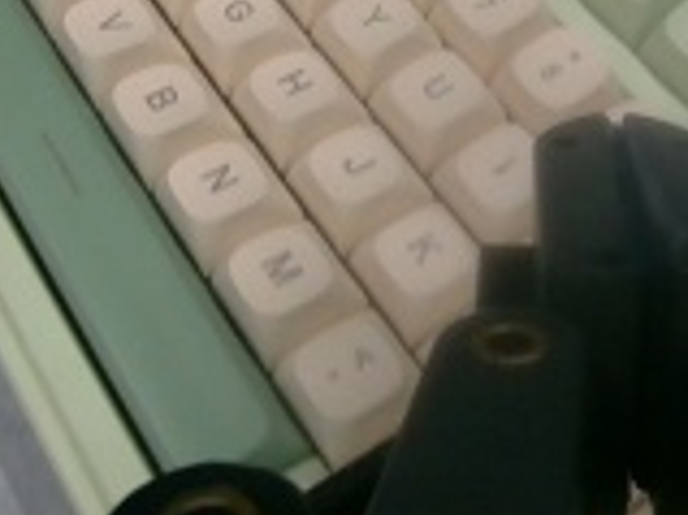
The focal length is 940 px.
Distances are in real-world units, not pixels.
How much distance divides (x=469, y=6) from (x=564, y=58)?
20mm

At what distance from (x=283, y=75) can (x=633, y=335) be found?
0.098 meters

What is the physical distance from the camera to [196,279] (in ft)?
0.495

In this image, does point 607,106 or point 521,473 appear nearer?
point 521,473

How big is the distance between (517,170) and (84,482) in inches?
3.01

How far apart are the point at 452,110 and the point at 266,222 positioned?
0.035 metres

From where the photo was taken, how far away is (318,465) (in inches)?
5.32

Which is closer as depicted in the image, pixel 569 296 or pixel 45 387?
pixel 569 296

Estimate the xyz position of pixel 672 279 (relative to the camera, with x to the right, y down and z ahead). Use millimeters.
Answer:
(27, 2, 73)

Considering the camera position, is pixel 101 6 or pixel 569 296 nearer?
pixel 569 296

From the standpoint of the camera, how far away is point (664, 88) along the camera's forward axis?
157mm

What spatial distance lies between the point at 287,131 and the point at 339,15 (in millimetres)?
25

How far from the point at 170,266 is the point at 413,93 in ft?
0.155

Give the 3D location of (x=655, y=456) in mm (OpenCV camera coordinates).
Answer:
(26, 17, 78)

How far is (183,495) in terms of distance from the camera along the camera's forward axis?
0.066 metres

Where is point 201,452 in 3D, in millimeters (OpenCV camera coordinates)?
(-18, 25, 134)

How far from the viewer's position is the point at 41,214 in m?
0.153

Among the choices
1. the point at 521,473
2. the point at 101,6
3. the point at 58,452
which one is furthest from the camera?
the point at 101,6

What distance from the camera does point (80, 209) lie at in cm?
15.3

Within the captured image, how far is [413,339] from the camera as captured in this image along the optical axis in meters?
0.141

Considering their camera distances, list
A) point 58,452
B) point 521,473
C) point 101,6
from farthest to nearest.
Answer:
point 101,6 > point 58,452 > point 521,473

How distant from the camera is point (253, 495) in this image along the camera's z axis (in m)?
0.065

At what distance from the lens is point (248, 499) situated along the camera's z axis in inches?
2.56
